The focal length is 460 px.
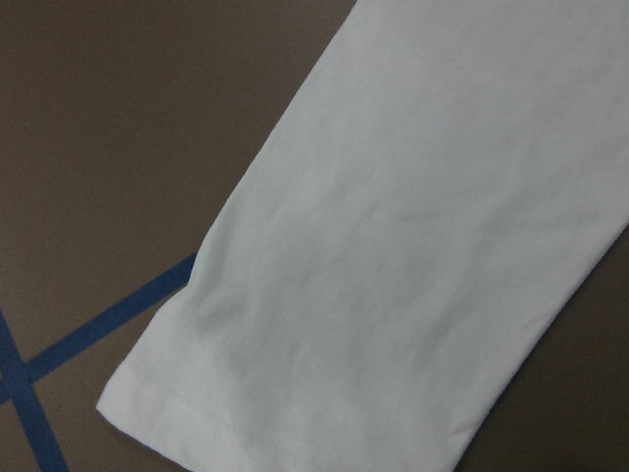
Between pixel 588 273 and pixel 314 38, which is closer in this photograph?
pixel 588 273

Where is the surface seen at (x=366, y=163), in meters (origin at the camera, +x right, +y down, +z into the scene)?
(0.023, -0.033, 0.203)

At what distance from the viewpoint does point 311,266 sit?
19.1 cm

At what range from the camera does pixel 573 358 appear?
173 millimetres

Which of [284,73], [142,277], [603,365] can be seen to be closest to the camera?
[603,365]

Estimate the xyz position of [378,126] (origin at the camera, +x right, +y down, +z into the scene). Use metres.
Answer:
(0.029, -0.051, 0.207)

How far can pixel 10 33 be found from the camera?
24.1 centimetres

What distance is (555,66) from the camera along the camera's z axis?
20.9 centimetres

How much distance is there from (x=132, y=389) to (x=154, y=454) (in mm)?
26

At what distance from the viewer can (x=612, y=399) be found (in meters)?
0.167

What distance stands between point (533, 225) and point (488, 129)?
0.047 meters

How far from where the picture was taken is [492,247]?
0.187m

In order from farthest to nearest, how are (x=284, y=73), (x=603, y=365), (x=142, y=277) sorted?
(x=284, y=73) → (x=142, y=277) → (x=603, y=365)

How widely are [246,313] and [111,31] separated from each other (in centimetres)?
16.5

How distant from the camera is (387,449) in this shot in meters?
0.167

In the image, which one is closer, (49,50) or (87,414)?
(87,414)

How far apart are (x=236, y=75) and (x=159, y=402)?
5.97 inches

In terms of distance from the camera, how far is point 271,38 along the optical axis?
0.744 ft

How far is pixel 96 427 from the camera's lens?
17.9 cm

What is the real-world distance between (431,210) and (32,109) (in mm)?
199

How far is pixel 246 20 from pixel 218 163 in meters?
0.080

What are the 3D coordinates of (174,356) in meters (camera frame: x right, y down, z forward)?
(-0.057, 0.048, 0.185)

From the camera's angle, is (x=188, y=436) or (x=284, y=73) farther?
(x=284, y=73)
